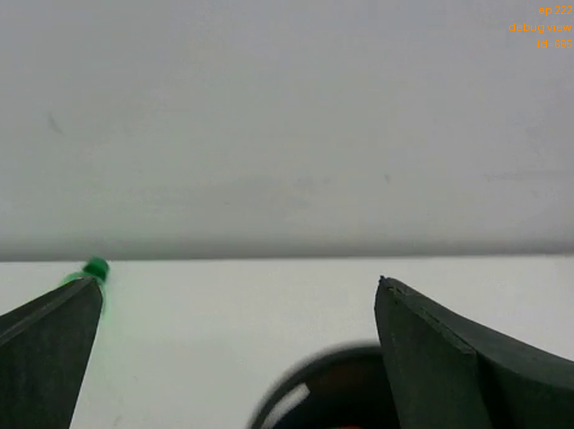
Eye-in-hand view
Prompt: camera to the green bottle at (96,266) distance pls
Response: about 592 millimeters

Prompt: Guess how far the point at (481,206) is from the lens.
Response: about 719 millimeters

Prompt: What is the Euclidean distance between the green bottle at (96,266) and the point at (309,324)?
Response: about 278 millimeters

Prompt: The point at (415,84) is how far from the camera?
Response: about 554 millimeters

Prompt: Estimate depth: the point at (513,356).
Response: about 86 millimeters

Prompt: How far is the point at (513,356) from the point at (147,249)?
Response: about 626 millimeters

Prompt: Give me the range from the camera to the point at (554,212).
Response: about 751 millimeters

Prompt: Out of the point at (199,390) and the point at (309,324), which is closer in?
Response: the point at (199,390)

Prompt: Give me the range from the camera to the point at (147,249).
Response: about 666 millimeters

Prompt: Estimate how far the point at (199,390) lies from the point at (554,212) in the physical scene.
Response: about 582 millimeters

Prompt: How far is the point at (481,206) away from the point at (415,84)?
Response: about 252 millimeters

